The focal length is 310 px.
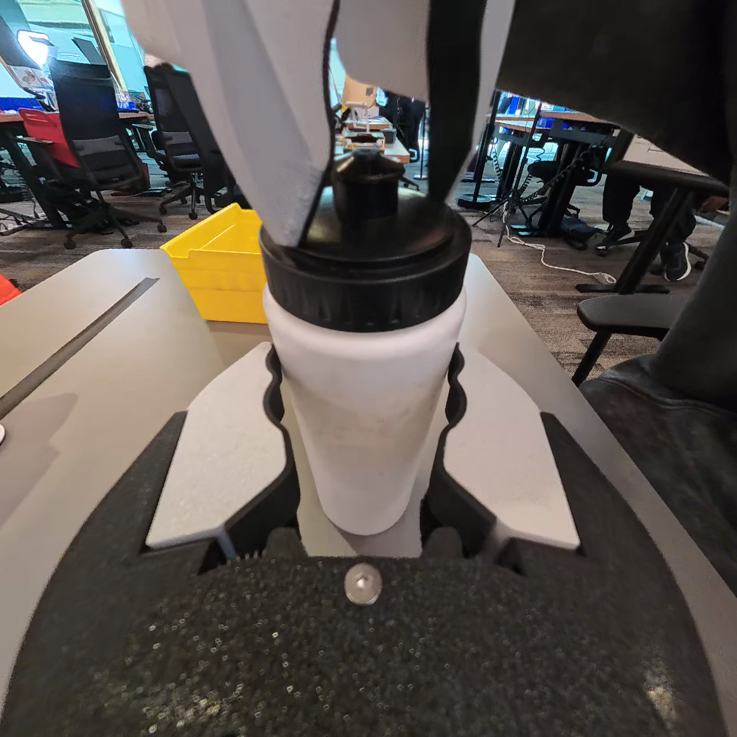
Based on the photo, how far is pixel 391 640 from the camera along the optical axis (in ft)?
0.141

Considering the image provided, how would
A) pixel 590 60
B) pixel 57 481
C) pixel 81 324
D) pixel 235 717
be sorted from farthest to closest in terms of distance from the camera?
1. pixel 81 324
2. pixel 57 481
3. pixel 590 60
4. pixel 235 717

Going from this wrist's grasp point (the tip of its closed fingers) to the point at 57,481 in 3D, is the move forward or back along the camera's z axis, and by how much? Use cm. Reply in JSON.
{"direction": "forward", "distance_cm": 10.3}

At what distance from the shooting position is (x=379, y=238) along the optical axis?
0.081m

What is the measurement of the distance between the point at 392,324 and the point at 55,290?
645mm

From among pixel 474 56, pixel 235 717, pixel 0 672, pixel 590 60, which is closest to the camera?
pixel 235 717

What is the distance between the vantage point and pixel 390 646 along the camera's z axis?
0.043 m

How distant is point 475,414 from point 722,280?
0.403m

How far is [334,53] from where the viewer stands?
3623 millimetres

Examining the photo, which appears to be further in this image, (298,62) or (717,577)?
(717,577)

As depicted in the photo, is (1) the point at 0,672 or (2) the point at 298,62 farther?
(1) the point at 0,672

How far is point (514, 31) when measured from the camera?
8.29 inches

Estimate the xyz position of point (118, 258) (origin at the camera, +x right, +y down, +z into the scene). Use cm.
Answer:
(-46.9, -20.6, 58.0)

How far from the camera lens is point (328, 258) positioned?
2.98 inches

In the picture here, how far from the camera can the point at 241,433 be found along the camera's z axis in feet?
0.267

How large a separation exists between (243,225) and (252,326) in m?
0.210

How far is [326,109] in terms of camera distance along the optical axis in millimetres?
59

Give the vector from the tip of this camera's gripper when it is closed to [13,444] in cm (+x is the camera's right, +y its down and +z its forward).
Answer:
(-31.0, 7.7, 12.8)

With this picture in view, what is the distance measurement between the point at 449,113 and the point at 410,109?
13.823 ft

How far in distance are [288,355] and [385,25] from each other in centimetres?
10.8

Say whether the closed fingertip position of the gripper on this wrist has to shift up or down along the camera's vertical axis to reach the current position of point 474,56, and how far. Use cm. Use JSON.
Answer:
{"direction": "up", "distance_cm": 7.5}

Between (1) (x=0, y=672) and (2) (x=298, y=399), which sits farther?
(1) (x=0, y=672)

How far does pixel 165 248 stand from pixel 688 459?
24.66 inches

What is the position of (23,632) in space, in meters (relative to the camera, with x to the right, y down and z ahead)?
(-0.197, 0.150, 0.176)

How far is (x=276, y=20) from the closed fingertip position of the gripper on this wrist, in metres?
0.106

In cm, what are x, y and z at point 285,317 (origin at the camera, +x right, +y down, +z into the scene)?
(-2.5, -1.5, 9.4)

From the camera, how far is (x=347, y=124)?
2.269 metres
